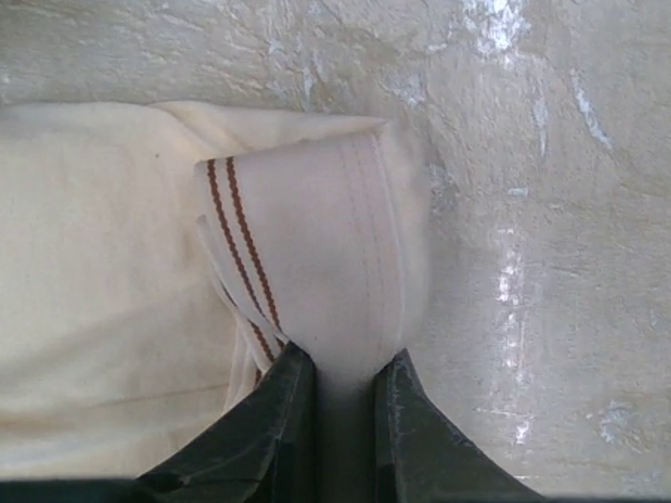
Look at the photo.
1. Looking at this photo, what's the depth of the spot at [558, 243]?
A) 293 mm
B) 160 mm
B
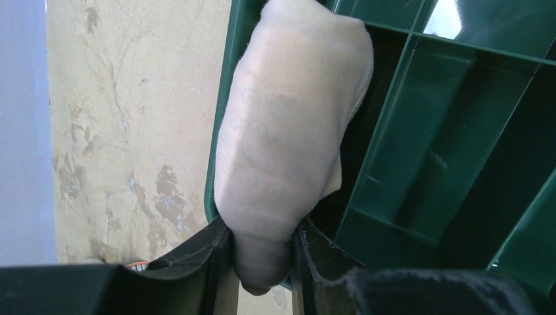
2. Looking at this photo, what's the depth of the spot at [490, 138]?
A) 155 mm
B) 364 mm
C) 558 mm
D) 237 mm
A
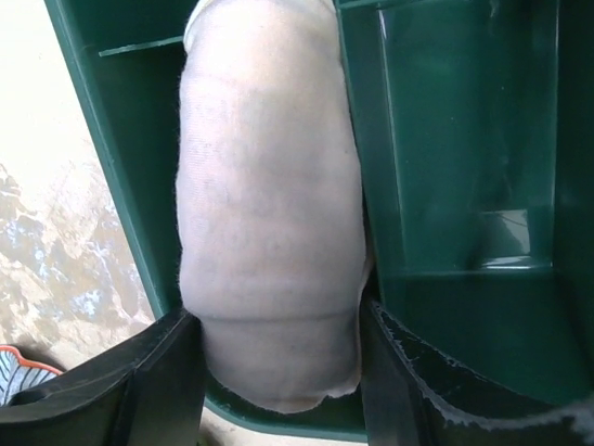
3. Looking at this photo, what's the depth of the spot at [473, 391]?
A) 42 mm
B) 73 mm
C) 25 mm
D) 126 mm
B
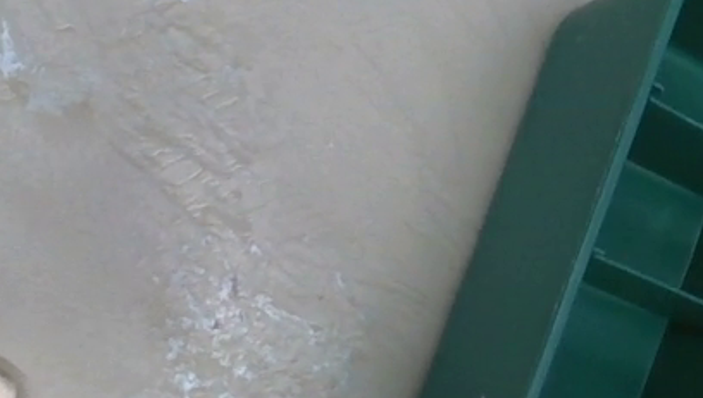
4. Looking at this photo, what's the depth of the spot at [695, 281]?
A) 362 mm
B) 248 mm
A
